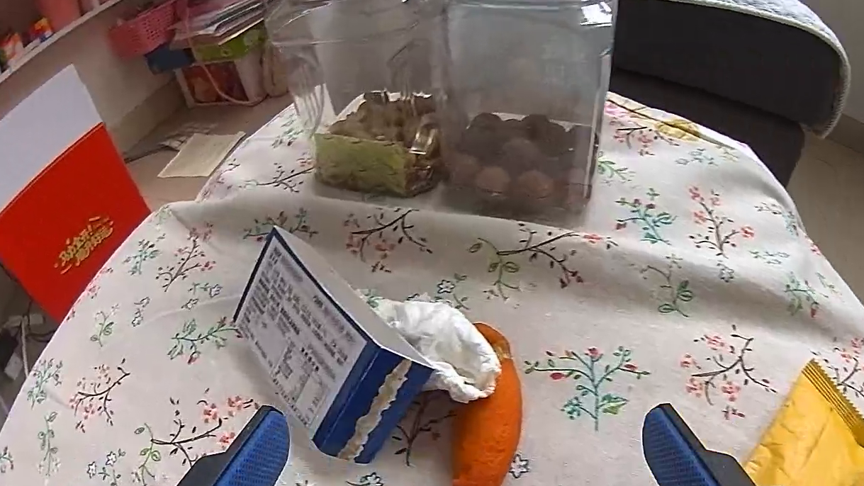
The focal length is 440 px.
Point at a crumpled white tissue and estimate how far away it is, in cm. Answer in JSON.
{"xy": [447, 341], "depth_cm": 17.0}
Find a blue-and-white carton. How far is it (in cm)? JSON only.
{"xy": [334, 352], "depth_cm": 16.3}
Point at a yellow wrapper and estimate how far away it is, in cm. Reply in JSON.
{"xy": [816, 451], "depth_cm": 14.0}
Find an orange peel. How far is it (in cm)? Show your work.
Pixel: (490, 437)
Edges: (454, 420), (522, 429)
Apparent span = √((522 - 454)² + (429 - 420)²) = 69 px
Physical span ≈ 2.6 cm
Depth = focal length · physical span / apparent span = 440 · 2.6 / 69 = 16.6 cm
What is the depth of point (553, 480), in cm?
16.5
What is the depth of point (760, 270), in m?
0.212
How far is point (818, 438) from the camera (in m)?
0.144
